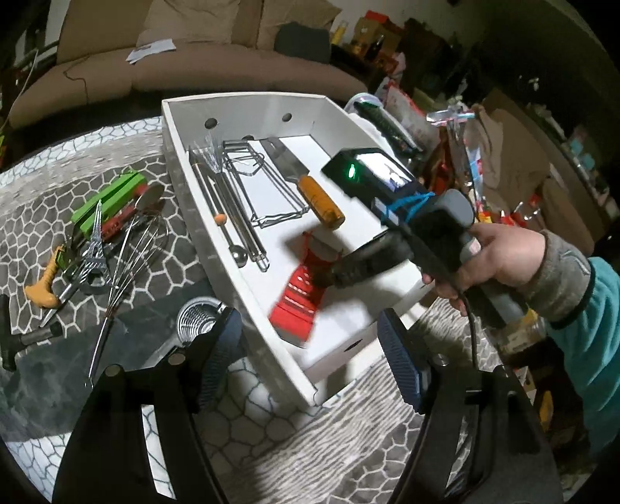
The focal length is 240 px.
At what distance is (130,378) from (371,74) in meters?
1.607

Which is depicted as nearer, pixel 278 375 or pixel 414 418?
pixel 278 375

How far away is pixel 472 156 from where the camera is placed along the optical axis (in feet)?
1.232

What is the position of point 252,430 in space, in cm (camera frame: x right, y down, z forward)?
(-5.3, 17.2, 17.6)

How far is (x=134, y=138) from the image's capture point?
31.2 centimetres

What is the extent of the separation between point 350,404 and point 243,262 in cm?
20.4

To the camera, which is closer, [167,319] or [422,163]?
[167,319]

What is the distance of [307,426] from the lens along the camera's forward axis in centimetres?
19.6

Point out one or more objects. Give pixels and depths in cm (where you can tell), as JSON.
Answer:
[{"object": "wire rack", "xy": [267, 193]}, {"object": "white box", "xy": [181, 128]}, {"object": "sofa", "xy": [154, 62]}, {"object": "hammer", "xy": [23, 341]}, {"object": "Eiffel tower model", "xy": [95, 244]}, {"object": "metal strainer", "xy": [197, 317], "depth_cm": 18.4}]

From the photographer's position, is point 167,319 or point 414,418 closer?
point 167,319

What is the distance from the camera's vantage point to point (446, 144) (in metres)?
0.384

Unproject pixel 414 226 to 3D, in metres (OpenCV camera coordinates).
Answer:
(0.083, -0.018, 0.174)

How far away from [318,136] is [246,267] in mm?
336

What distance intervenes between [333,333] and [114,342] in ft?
0.798

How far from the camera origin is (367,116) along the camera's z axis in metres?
0.448

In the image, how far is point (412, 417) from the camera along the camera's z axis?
235 millimetres

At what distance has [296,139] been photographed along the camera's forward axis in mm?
458

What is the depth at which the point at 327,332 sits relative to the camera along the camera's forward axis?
26.4cm
